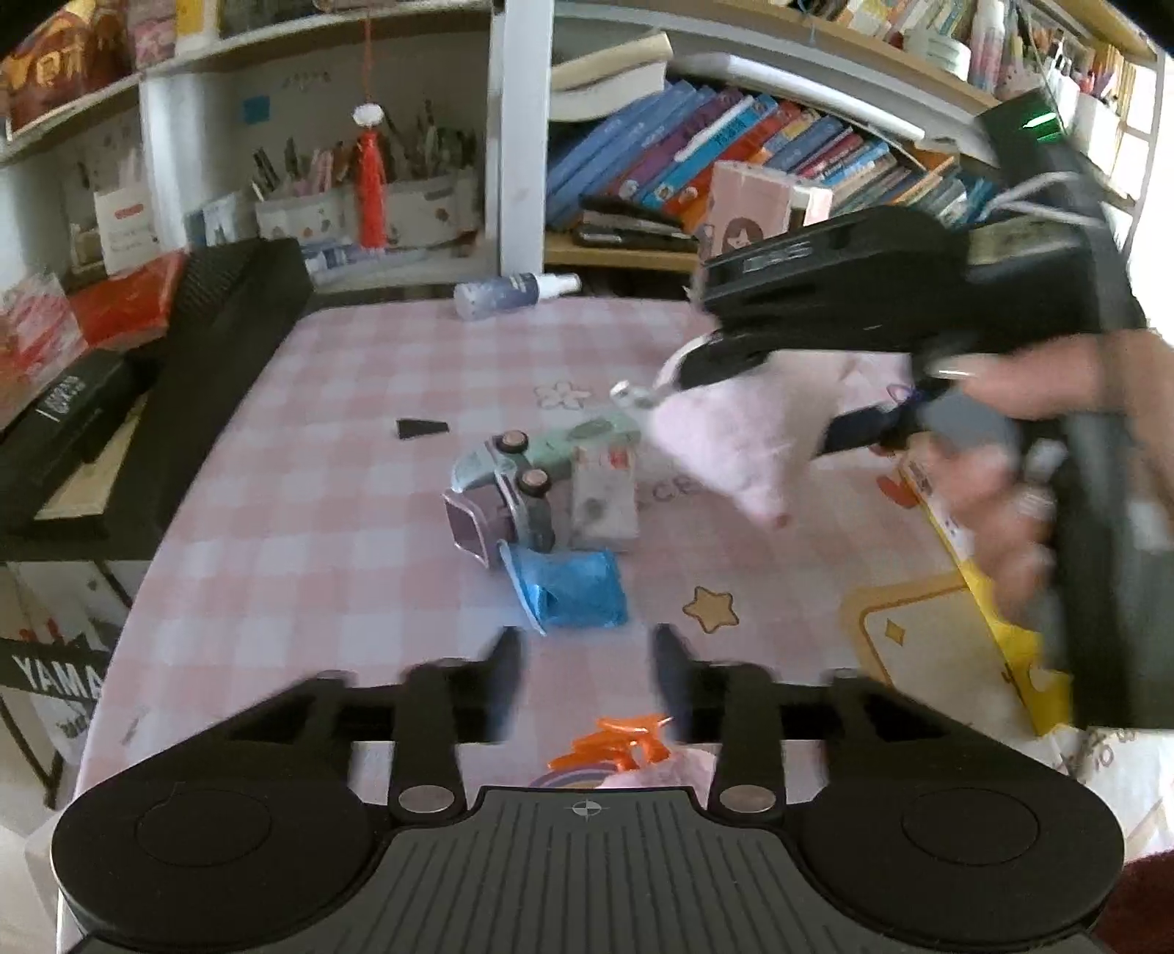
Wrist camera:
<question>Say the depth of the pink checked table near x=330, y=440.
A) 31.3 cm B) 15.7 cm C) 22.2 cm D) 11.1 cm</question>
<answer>A</answer>
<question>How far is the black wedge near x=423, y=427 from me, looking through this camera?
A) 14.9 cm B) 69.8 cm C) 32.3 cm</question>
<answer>C</answer>
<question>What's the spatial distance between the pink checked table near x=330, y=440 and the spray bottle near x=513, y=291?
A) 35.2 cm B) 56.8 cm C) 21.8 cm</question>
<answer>C</answer>
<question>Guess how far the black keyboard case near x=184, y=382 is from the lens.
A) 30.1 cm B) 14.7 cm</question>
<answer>A</answer>
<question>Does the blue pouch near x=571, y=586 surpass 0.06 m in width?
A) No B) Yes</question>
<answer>A</answer>
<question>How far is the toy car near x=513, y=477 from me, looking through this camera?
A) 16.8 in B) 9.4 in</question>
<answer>B</answer>
